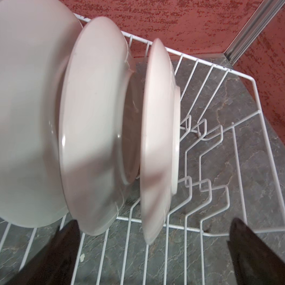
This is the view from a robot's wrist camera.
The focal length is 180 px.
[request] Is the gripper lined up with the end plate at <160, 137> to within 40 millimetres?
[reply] yes
